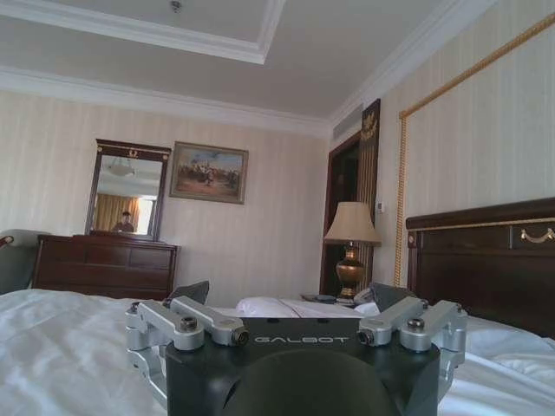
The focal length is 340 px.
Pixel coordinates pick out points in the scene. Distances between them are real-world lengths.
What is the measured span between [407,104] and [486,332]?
5.749 feet

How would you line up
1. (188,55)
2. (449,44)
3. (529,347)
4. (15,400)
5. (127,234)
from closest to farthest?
1. (15,400)
2. (529,347)
3. (449,44)
4. (188,55)
5. (127,234)

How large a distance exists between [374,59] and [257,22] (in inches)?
38.53

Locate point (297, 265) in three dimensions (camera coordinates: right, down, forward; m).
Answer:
(0.256, 0.619, 3.824)

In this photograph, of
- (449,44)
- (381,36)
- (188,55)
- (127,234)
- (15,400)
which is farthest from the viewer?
(127,234)

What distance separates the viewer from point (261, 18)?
8.350 feet

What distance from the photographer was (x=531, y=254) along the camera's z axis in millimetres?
1363

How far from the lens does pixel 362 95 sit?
3.248m

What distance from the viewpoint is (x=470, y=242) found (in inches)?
66.18

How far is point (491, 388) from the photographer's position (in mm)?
561

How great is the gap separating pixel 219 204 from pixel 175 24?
1.761 m

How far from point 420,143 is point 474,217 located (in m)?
0.786

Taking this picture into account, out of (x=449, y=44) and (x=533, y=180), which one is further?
(x=449, y=44)

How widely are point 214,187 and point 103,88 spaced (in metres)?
1.528

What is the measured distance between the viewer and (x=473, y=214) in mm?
1664

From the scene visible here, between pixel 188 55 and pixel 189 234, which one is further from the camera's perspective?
pixel 189 234

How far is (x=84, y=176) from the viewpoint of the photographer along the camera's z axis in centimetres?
344.5

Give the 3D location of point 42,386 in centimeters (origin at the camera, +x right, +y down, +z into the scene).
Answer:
(-43.1, 32.6, 62.6)

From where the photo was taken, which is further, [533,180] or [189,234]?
[189,234]

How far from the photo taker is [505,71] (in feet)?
5.406

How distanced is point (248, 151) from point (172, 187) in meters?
0.930

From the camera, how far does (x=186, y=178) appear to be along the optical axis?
3662 mm

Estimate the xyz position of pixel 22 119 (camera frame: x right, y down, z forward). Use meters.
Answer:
(-2.517, -0.918, 3.375)
